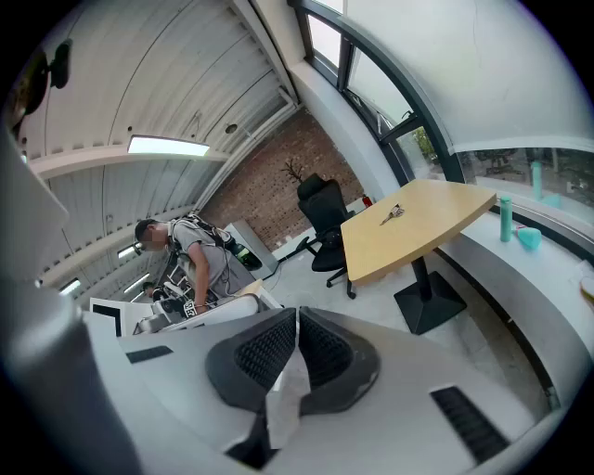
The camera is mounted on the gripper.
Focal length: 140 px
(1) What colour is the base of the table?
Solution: The base of the table is black.
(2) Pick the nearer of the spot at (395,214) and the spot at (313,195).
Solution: spot at (395,214)
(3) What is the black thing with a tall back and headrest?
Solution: An office chair.
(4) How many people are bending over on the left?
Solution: There is one person bending over on the left.
